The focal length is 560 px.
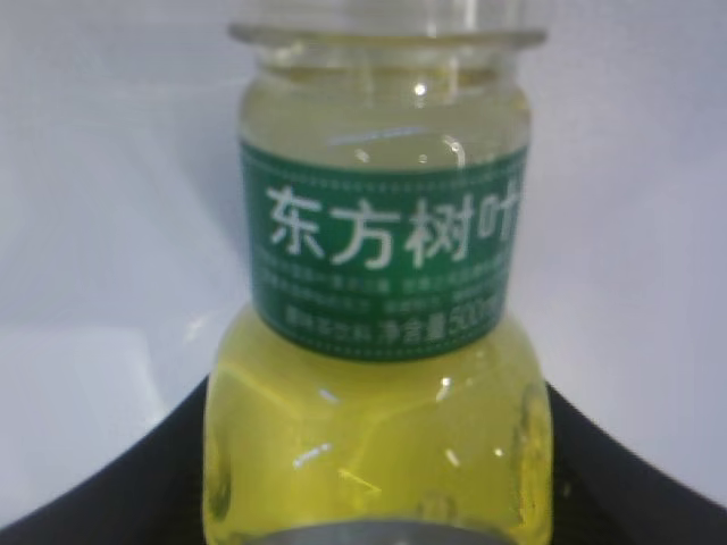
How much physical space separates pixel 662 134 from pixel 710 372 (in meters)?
0.08

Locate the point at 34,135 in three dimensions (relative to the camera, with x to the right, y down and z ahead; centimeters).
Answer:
(-7.0, -2.5, 11.9)

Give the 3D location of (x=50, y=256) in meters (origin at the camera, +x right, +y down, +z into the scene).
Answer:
(-0.074, 0.000, 0.133)

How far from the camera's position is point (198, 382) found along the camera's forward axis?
0.15m

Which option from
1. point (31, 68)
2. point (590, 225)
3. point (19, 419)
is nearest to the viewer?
point (31, 68)

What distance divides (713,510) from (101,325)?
132 millimetres

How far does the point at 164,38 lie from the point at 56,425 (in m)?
0.11

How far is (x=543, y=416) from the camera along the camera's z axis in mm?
93

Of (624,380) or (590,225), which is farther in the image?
(624,380)

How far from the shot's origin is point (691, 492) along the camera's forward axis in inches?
2.82

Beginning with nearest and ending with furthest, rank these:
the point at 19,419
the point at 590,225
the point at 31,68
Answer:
the point at 31,68
the point at 590,225
the point at 19,419

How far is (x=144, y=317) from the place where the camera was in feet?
0.47

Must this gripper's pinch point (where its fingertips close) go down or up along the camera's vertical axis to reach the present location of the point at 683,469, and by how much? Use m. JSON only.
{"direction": "down", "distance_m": 0.036}

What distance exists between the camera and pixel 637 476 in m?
0.08

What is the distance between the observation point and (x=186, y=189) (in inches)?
4.97

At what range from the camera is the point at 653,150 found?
0.415 feet

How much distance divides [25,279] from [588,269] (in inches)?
5.43

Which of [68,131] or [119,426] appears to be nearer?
[68,131]

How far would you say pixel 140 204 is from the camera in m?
0.13

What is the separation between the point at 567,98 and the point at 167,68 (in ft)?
0.27

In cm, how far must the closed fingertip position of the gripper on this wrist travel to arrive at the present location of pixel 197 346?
5.3

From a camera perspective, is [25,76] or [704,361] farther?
[704,361]

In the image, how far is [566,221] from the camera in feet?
0.44

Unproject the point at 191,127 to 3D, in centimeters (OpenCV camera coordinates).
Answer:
(-3.7, -2.7, 12.0)

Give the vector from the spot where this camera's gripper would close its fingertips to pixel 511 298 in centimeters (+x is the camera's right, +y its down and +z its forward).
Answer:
(3.6, -2.0, 2.3)

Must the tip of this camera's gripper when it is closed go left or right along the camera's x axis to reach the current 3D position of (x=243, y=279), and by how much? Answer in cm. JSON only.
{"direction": "left", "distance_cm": 3.2}

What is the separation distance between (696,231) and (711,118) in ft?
0.09
